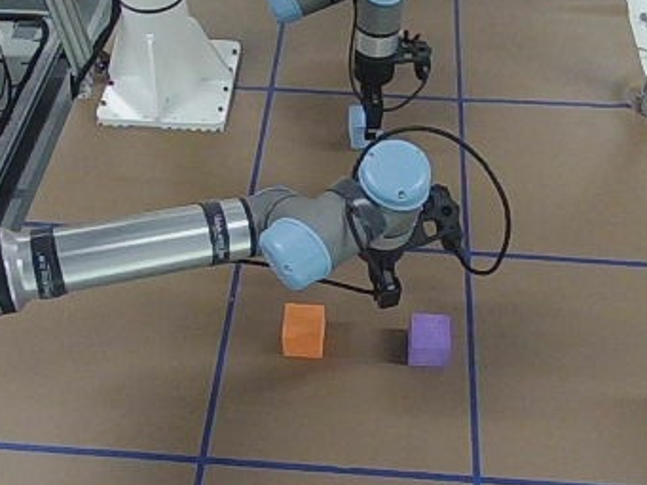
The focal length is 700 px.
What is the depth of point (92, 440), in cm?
103.5
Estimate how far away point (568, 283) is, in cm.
119.7
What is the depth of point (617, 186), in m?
1.32
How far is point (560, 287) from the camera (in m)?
1.19
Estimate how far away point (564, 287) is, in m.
1.19
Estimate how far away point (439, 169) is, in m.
1.35
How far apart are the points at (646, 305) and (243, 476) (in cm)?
71.3
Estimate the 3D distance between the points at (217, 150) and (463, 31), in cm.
64.5
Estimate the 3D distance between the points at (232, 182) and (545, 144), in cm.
62.2
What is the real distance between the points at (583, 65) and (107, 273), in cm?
117.5
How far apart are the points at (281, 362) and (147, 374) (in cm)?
21.0
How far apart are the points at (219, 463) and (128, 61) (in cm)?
84.7
